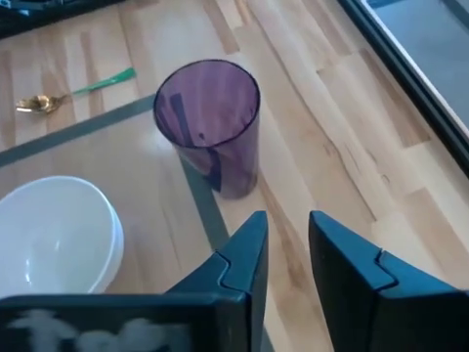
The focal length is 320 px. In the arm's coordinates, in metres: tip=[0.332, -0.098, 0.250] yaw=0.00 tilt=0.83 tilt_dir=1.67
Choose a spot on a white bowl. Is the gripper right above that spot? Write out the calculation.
White bowl: at (45, 245)
Going straight down, the gripper lands at: (300, 299)
Offset right in the picture ≈ -0.283 m
Offset up in the picture ≈ 0.054 m
Picture right, in the arm's axes = (cos(yaw), sin(yaw)) = (cos(0.00), sin(0.00)) = (1.000, 0.000)
Picture up, in the arm's axes = (-sin(yaw), cos(yaw)) = (0.000, 1.000)
Move = offset right · picture right + offset up · picture up = -0.283 · (1.000, 0.000) + 0.054 · (0.000, 1.000) = (-0.283, 0.054) m
Target = tip + move = (0.332, -0.098) + (-0.283, 0.054) = (0.049, -0.044) m
Distance to move = √((-0.283)² + 0.054²) = 0.288 m
Lined up (within 0.02 m)? 0.288 ≥ 0.02, so no
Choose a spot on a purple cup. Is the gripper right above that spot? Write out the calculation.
Purple cup: at (205, 106)
Going straight down, the gripper lands at: (300, 299)
Offset right in the picture ≈ -0.084 m
Offset up in the picture ≈ 0.168 m
Picture right, in the arm's axes = (cos(yaw), sin(yaw)) = (cos(0.00), sin(0.00)) = (1.000, 0.000)
Picture up, in the arm's axes = (-sin(yaw), cos(yaw)) = (0.000, 1.000)
Move = offset right · picture right + offset up · picture up = -0.084 · (1.000, 0.000) + 0.168 · (0.000, 1.000) = (-0.084, 0.168) m
Target = tip + move = (0.332, -0.098) + (-0.084, 0.168) = (0.248, 0.070) m
Distance to move = √((-0.084)² + 0.168²) = 0.188 m
Lined up (within 0.02 m)? 0.188 ≥ 0.02, so no
